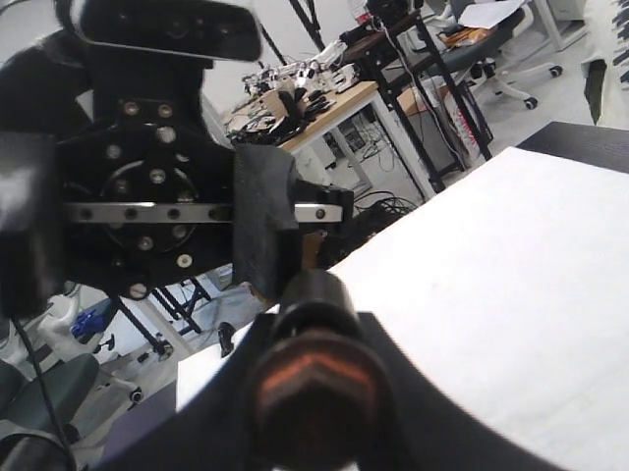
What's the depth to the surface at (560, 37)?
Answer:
about 309.8 centimeters
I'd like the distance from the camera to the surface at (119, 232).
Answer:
about 18.5 centimeters
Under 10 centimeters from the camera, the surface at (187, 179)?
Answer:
no
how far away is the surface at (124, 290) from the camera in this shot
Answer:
about 18.8 centimeters
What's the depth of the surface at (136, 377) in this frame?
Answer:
about 254.5 centimeters
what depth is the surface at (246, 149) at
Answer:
about 18.2 centimeters
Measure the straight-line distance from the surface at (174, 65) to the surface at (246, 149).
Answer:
about 5.2 centimeters
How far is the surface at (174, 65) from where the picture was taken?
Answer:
about 20.0 centimeters
